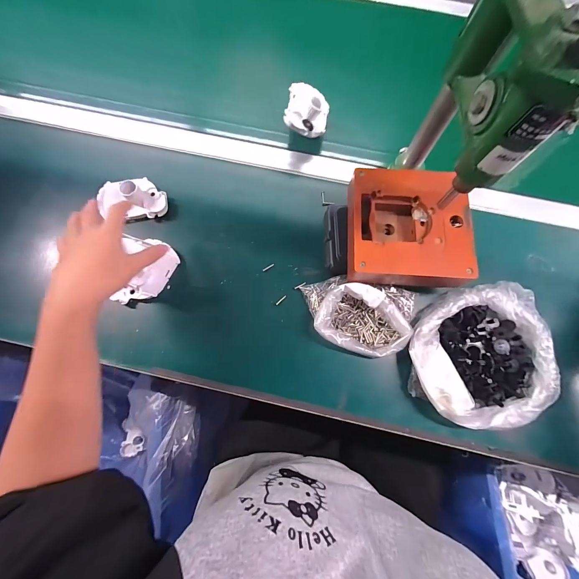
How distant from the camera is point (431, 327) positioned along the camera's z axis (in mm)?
367

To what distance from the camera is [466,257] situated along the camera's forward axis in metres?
0.345

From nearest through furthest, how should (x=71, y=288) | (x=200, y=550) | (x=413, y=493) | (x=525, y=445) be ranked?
1. (x=200, y=550)
2. (x=71, y=288)
3. (x=525, y=445)
4. (x=413, y=493)

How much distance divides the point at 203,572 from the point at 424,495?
1.649ft

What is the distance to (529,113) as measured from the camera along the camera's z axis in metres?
0.191

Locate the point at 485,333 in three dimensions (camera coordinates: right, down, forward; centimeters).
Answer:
(26.9, 6.1, 38.5)

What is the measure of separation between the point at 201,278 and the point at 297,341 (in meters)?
0.167

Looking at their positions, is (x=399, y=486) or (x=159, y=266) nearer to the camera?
(x=159, y=266)

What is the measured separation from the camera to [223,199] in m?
0.443

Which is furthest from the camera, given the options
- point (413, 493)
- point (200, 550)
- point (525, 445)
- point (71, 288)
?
point (413, 493)

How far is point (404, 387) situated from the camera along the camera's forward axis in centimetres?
37.2

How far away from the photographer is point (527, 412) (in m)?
0.342

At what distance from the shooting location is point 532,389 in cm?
35.6

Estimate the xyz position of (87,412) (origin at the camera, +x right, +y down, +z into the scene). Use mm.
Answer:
(-206, 126, 286)

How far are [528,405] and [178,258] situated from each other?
497 millimetres

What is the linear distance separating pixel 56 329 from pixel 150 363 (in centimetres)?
15.0

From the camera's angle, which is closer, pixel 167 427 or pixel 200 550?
pixel 200 550

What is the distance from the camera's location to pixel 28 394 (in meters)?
0.254

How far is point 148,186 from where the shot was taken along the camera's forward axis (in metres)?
0.433

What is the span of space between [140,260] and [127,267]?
0.70 inches

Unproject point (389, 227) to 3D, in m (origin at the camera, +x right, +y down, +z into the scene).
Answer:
(0.142, -0.087, 0.395)

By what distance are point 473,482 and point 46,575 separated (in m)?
0.589

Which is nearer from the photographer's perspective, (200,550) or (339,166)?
(200,550)
